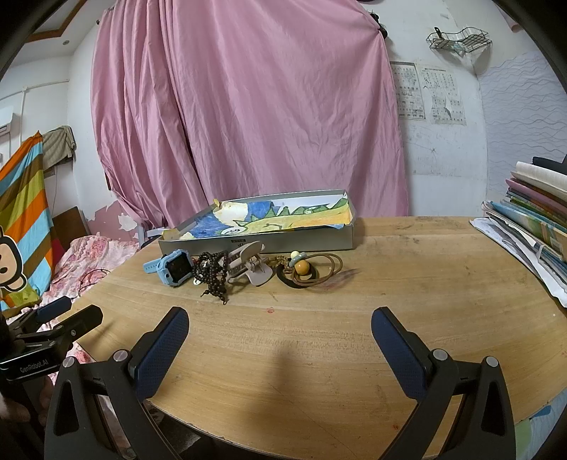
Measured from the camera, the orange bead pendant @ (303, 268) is 0.252 m away.
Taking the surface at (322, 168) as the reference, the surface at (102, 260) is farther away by 0.395 m.
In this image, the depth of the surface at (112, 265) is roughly 1.154 m.
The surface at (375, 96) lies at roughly 0.639 m from the camera.
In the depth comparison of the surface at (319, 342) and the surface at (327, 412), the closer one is the surface at (327, 412).
